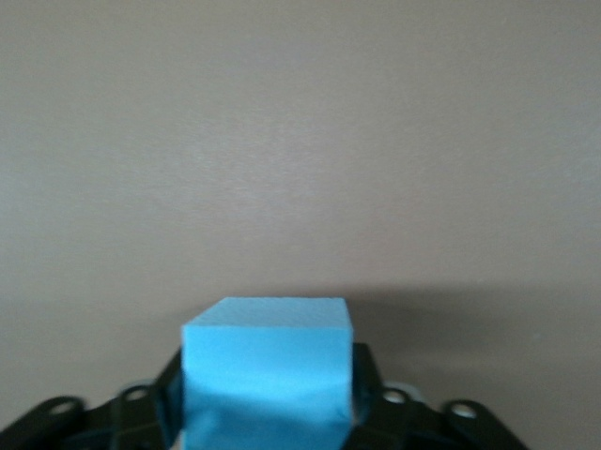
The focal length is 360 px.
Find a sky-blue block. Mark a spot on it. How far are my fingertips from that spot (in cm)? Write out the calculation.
Where the fingertips would meet: pixel (278, 358), depth ≈ 16.4 cm
Sky-blue block: pixel (268, 361), depth ≈ 12.3 cm
Forward = object depth - fingertip depth = 12.3 - 16.4 = -4.1 cm
Right of the fingertips ≈ -0.1 cm
Down from the fingertips ≈ -1.4 cm
Total distance = sqrt(forward^2 + right^2 + down^2) = sqrt((-4.1)^2 + (-0.1)^2 + (-1.4)^2) = 4.3 cm
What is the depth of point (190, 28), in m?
0.189
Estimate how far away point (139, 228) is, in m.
0.186
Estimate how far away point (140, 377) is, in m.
0.185
